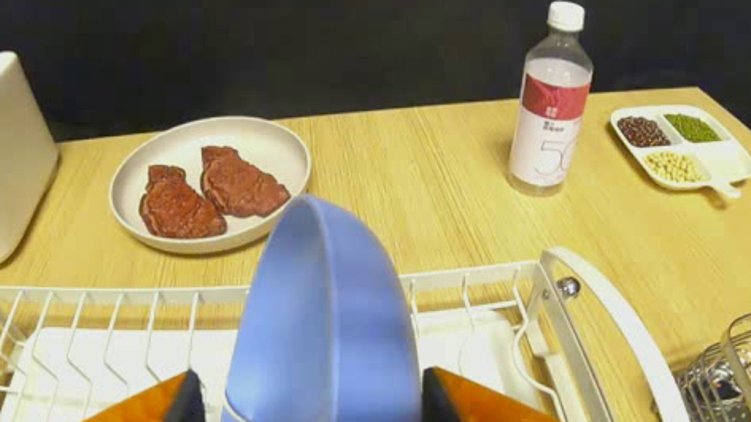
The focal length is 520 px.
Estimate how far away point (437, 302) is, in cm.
35.4
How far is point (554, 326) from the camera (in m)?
0.269
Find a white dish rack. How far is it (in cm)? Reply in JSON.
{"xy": [70, 348], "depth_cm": 33.5}
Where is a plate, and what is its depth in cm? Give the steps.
Pixel: (267, 145)
Endpoints: (113, 209), (311, 160)
Size in pixels = √((311 - 113)² + (209 - 160)²) = 204 px
Actual size ≈ 19.6 cm
Distance = focal length × actual size / size in pixels = 520 × 19.6 / 204 = 50.0 cm
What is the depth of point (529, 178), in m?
0.443
